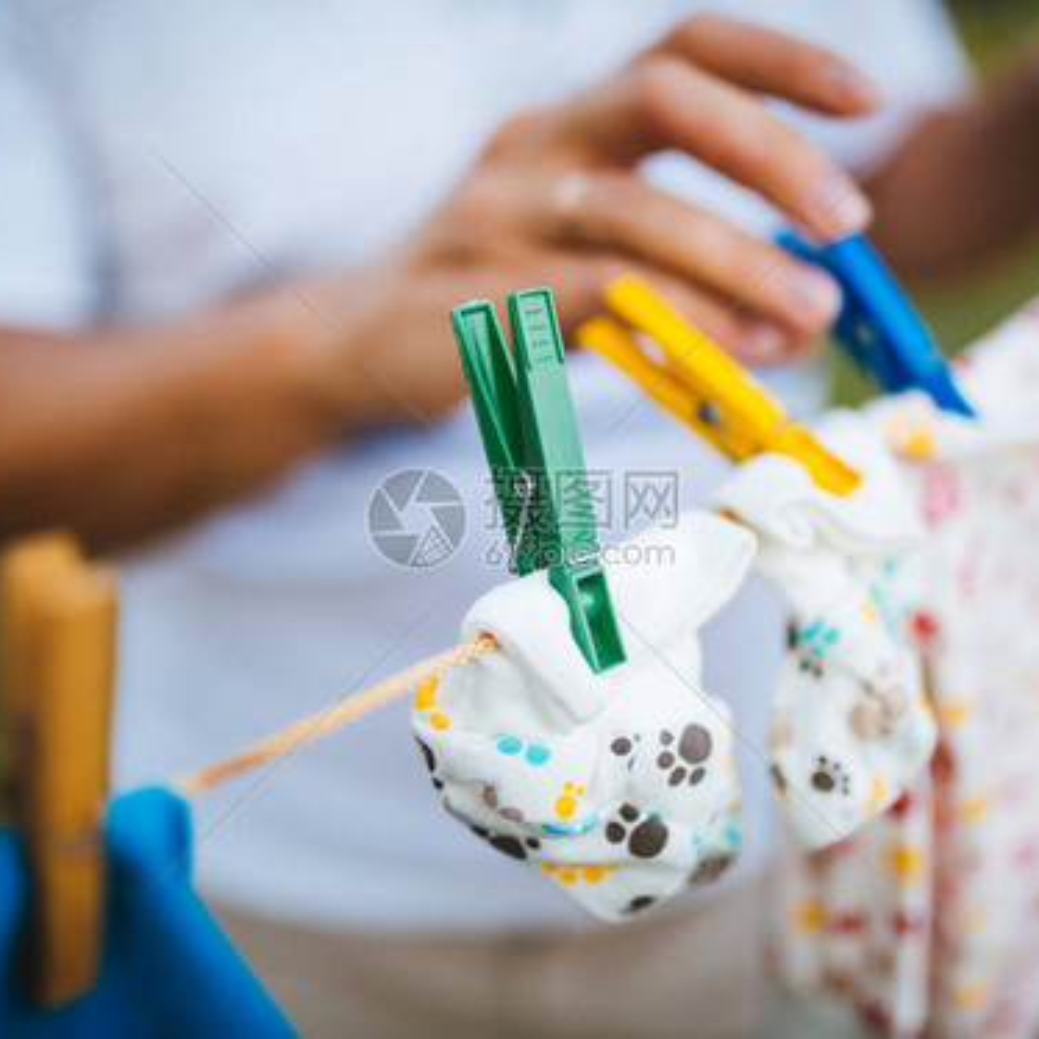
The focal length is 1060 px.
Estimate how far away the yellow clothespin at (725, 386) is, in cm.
32.2
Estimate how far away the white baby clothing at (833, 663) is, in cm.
32.8
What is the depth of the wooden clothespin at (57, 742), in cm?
29.3
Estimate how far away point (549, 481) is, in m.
0.274
